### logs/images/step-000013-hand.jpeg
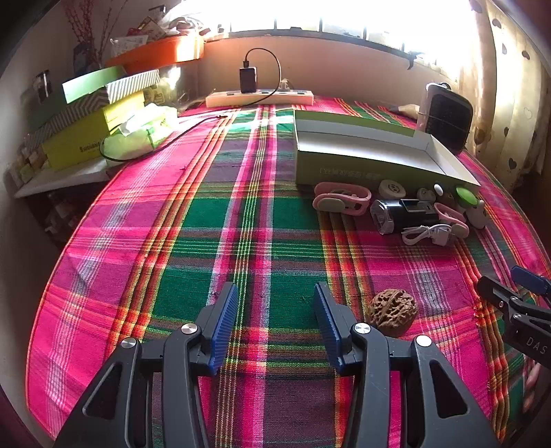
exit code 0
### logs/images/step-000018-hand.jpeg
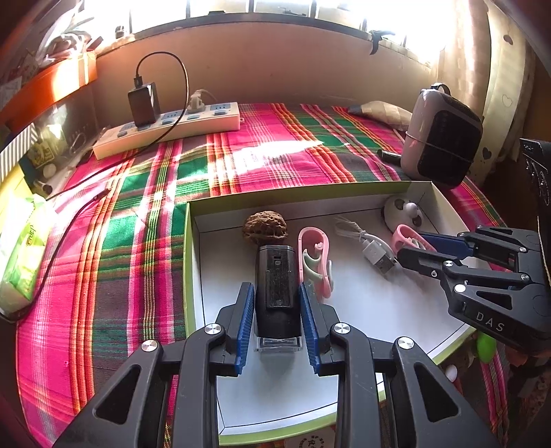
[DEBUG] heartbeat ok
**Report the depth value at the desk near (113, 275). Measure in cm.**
around 13.4 cm

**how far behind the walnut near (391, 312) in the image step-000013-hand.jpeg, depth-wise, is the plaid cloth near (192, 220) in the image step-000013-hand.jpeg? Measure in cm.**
around 7.8 cm

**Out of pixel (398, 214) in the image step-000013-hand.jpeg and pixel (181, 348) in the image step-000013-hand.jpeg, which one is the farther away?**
pixel (398, 214) in the image step-000013-hand.jpeg

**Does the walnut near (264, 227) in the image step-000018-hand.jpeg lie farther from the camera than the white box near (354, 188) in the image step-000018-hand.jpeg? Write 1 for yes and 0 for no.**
0

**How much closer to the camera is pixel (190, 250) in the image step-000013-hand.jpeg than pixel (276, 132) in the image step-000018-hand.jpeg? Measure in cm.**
14.1 cm

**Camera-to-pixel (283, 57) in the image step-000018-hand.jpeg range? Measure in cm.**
around 35.4 cm

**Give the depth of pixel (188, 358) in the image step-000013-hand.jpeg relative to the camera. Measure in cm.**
around 6.0 cm

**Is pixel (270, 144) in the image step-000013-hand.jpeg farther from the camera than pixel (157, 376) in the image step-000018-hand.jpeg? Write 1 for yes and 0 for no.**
1

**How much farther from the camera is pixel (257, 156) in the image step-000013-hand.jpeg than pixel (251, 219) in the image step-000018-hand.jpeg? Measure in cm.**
10.0 cm

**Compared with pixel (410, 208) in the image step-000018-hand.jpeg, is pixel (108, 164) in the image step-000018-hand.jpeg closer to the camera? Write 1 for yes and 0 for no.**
0

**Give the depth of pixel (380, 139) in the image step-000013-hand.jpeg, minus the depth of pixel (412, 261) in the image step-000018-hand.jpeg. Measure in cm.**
14.5 cm

